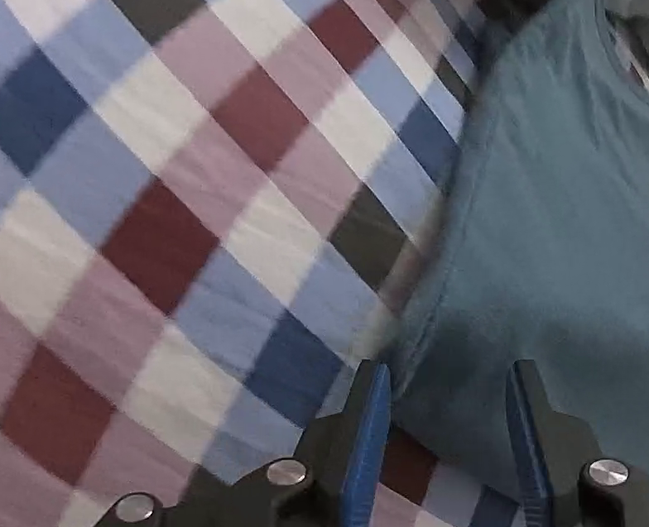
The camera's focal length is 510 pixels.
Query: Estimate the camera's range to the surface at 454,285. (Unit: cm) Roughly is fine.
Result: About 15 cm from the camera.
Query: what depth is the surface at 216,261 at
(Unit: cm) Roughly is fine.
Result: Approximately 13 cm.
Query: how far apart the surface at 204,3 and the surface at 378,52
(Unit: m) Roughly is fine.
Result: roughly 0.07 m
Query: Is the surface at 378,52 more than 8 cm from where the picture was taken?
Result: Yes
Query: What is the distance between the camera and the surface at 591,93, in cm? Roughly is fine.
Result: Maybe 26 cm.
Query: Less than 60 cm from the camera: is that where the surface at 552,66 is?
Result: Yes
